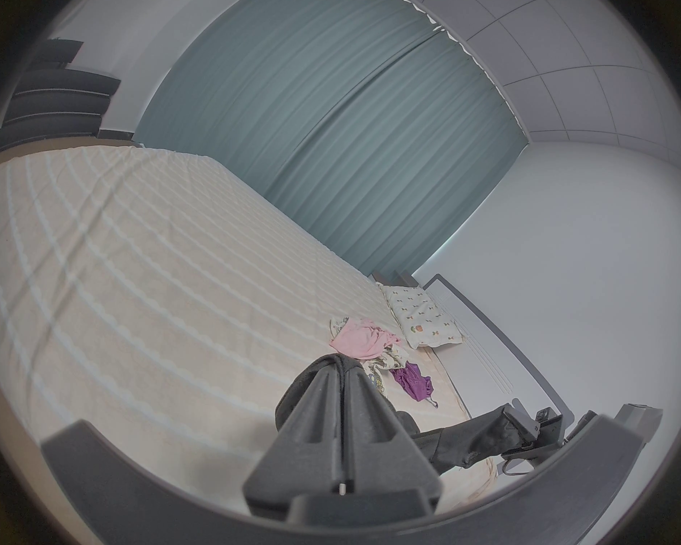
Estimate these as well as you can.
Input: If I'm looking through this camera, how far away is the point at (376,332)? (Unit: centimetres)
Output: 62.0 cm
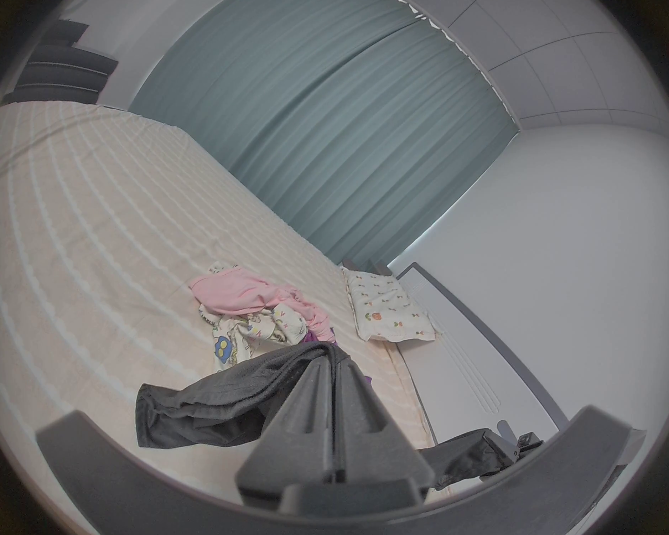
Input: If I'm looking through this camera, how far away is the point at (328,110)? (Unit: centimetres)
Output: 121.0 cm
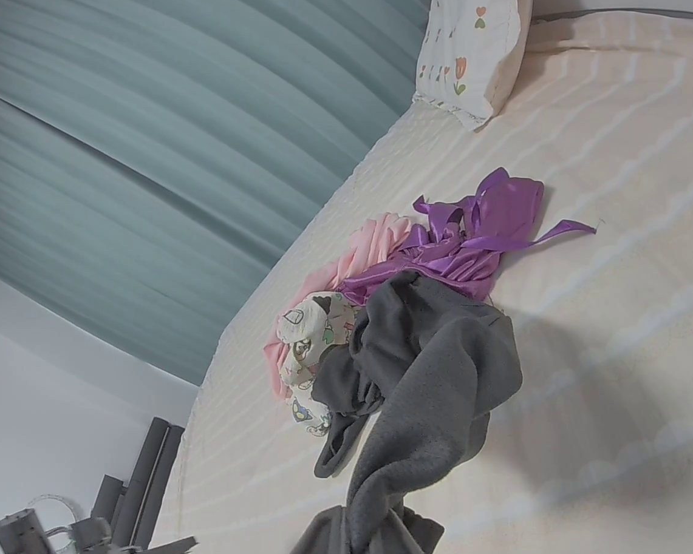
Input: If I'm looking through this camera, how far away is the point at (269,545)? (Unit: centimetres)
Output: 34.6 cm
